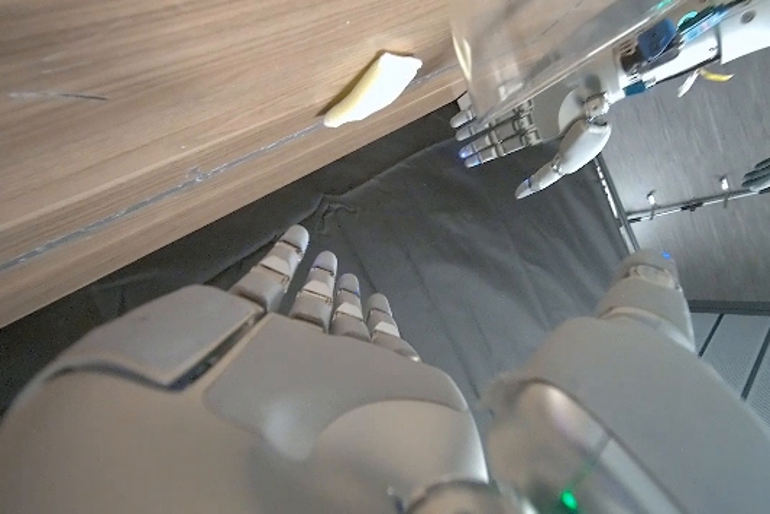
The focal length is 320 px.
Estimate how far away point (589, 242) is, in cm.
95.9
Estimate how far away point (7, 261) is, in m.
0.27
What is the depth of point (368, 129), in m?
0.58
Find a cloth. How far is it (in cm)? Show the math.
Pixel: (374, 86)
Edge pixels: (338, 127), (407, 53)
Span in pixels = √((407 - 338)² + (127 - 53)²) = 101 px
Real span ≈ 10.4 cm
Depth = focal length × real span / span in pixels = 320 × 10.4 / 101 = 33.0 cm
